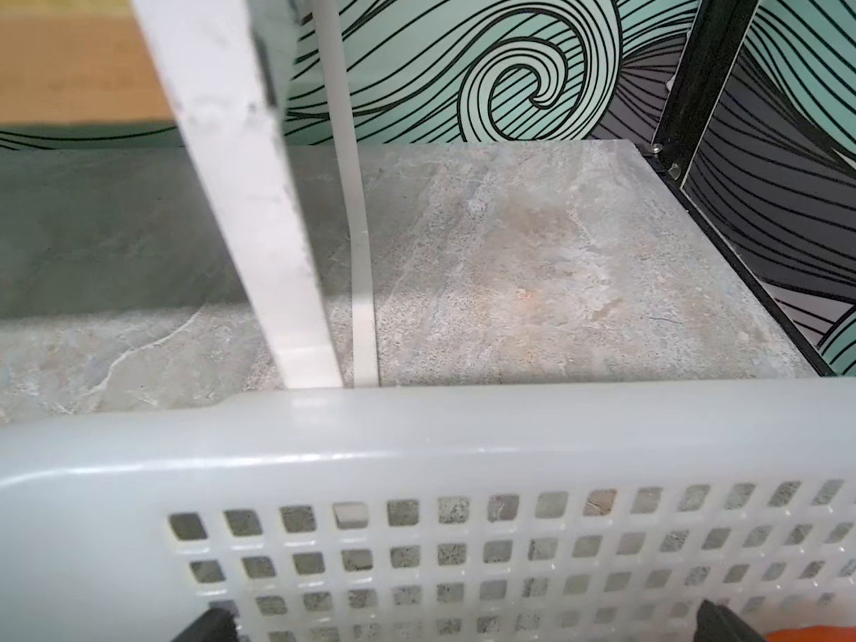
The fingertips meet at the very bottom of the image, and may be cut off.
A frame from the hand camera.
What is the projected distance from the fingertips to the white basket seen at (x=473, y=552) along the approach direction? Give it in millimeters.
12
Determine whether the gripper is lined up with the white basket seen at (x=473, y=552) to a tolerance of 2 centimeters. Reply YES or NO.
YES
